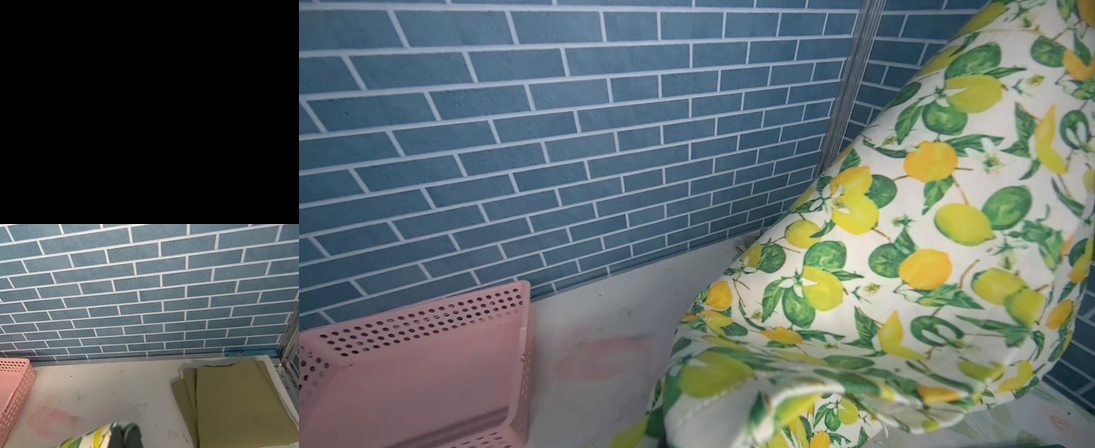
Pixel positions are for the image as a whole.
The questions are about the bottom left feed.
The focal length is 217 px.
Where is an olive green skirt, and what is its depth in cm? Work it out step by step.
Location: (239, 404)
Opposite edges: (182, 417), (281, 396)
Apparent size = sqrt((281 - 182)**2 + (417 - 396)**2) = 101 px
Physical size ~ 24.0 cm
Distance = focal length * physical size / apparent size = 217 * 24.0 / 101 = 51.6 cm
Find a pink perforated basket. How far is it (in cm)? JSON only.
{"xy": [9, 412], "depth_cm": 62.3}
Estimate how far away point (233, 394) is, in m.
0.552
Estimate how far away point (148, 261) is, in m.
0.527
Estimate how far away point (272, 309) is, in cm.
59.7
